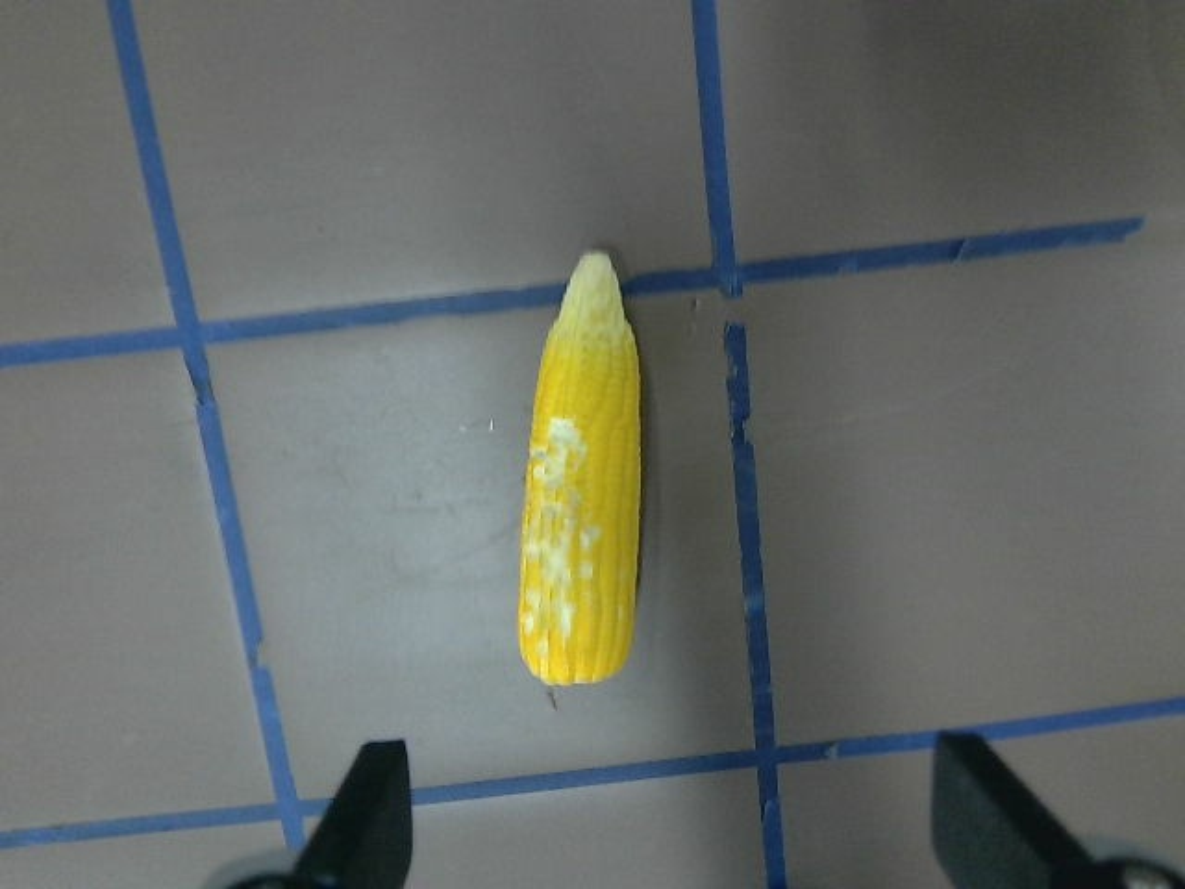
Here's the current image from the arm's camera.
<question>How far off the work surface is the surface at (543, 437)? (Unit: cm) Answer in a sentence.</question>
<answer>It's 3.8 cm up.</answer>
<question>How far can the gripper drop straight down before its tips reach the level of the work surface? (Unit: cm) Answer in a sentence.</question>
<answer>The tips are 24.0 cm up.</answer>
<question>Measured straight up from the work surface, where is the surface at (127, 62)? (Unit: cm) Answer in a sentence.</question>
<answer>Its height is 0.0 cm.</answer>
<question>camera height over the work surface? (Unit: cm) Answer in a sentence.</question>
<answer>The camera is at 38.2 cm.</answer>
